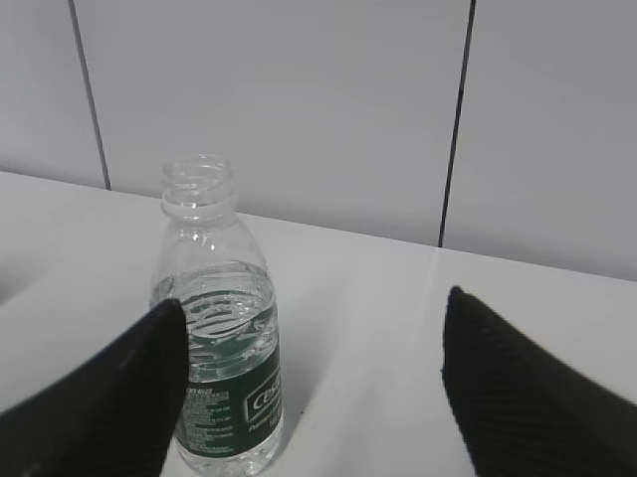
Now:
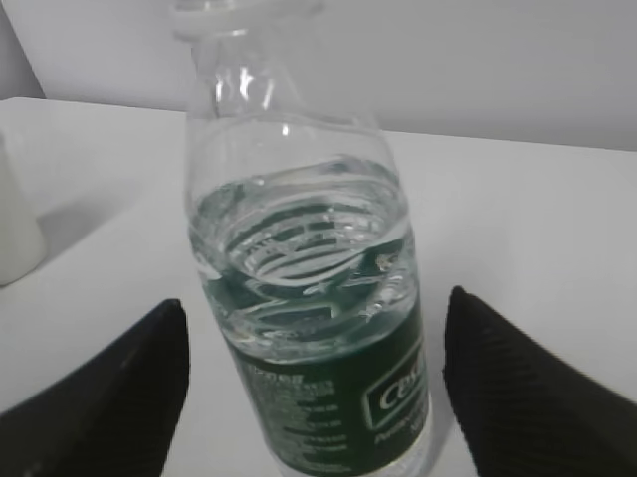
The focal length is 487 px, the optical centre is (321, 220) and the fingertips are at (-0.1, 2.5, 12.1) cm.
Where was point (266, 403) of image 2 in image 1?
[186, 409]
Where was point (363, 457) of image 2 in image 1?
[241, 441]
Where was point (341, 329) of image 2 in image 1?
[233, 362]
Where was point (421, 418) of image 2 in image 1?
[276, 417]
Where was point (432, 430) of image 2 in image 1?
[283, 425]
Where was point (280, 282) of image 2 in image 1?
[200, 336]
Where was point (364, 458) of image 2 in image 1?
[242, 442]
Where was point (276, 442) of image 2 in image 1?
[188, 436]
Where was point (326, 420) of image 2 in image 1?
[222, 417]
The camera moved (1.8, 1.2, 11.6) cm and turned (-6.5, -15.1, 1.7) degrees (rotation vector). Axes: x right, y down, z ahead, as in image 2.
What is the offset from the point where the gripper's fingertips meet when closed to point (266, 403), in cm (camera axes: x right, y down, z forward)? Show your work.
Match in image 1: (186, 409)
Lens distortion: small
Without the rotation = (186, 409) rotated by (6.5, 15.1, -1.7) degrees = (325, 344)
Shift in x = 325 - 266 = 59 px
Pixels from centre = 325 - 321 = 4 px
Depth = (focal length × move right - pixels from centre × move ahead) / shift = (487 × 1.8 - 4 × 11.6) / 59 = (876.6 - 46.4) / 59 = 830.2 / 59 = 14.1 cm
Right of the camera = (x - centre x) × depth / focal length = (266 - 321) × 14.1 / 487 = -1.6 cm
Down from the camera = (y - centre y) × depth / focal length = (403 - 220) × 14.1 / 487 = 5.3 cm
From the fingertips = (right, down, depth) - fingertips = (-1.6, 5.3, 14.1) - (-0.1, 2.5, 12.1) = (-1.5, 2.8, 2.0) cm
Between the fingers? no
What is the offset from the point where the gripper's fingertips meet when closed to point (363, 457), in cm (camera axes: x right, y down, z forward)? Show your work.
Match in image 1: (241, 441)
Lens distortion: small
Without the rotation = (241, 441) rotated by (6.5, 15.1, -1.7) degrees = (376, 376)
Shift in y = 376 - 457 = -81 px
Pixels from centre = 376 - 220 = 156 px
Depth = (focal length × move down - pixels from centre × move ahead) / shift = (487 × 1.2 - 156 × 11.6) / (-81) = (584.4 - 1809.6) / (-81) = -1225.2 / (-81) = 15.1 cm
Right of the camera = (x - centre x) × depth / focal length = (363 - 321) × 15.1 / 487 = 1.3 cm
Down from the camera = (y - centre y) × depth / focal length = (457 - 220) × 15.1 / 487 = 7.3 cm
From the fingertips = (right, down, depth) - fingertips = (1.3, 7.3, 15.1) - (-0.1, 2.5, 12.1) = (1.4, 4.8, 3.0) cm
Between the fingers? no
